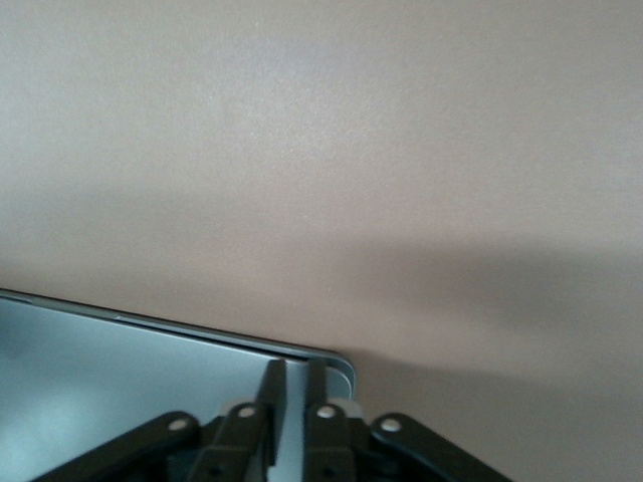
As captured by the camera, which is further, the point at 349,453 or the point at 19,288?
the point at 19,288

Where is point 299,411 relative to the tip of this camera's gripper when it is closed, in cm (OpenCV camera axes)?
(-0.1, 2.2, 2.4)

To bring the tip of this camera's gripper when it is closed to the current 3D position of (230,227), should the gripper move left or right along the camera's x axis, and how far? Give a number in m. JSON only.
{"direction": "left", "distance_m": 0.036}

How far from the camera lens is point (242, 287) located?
0.643 ft

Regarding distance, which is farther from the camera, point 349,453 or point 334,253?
point 334,253

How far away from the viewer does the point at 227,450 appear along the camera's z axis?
0.09 metres

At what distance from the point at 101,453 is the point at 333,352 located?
110 mm

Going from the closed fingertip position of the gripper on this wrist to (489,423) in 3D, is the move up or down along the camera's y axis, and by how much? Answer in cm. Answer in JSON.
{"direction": "down", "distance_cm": 2.7}

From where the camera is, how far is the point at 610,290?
0.17m

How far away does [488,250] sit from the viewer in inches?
6.84

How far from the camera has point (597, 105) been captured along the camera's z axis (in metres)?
0.16

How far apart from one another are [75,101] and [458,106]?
18.9cm

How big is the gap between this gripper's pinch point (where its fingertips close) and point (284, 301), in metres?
0.04

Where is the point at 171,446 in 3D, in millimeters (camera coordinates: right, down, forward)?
(-40, 53, 101)

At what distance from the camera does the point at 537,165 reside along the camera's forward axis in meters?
0.17

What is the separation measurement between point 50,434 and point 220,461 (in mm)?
198

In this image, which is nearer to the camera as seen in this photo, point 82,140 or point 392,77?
point 392,77

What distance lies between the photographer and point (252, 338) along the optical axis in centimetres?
19.6

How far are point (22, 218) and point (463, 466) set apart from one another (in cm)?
24.3

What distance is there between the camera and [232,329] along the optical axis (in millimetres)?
200

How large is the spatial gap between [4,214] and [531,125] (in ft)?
0.90

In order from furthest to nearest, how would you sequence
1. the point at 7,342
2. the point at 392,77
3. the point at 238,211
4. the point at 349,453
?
the point at 7,342, the point at 238,211, the point at 392,77, the point at 349,453

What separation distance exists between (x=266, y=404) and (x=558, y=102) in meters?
0.16

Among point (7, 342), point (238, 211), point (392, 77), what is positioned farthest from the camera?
point (7, 342)

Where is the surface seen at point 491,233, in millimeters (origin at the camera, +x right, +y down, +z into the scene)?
(75, -4, 172)

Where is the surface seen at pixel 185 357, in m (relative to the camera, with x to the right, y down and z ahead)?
(-0.071, 0.059, 0.198)

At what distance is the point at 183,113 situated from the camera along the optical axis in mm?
190
